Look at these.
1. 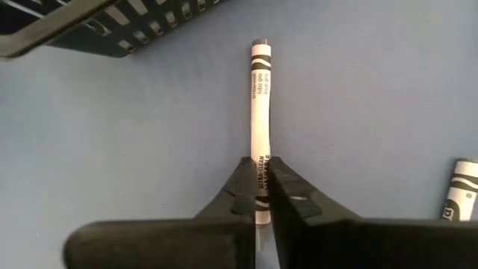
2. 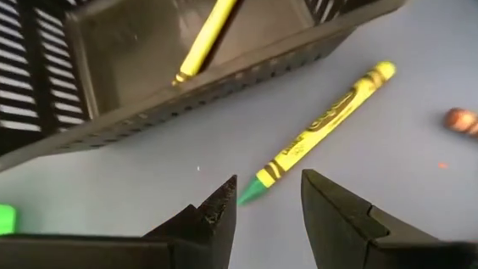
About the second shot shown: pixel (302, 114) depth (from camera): 0.133 m
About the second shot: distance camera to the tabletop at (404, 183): 0.120 m
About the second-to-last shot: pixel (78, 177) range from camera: 0.106 m
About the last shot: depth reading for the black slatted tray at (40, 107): 0.124 m
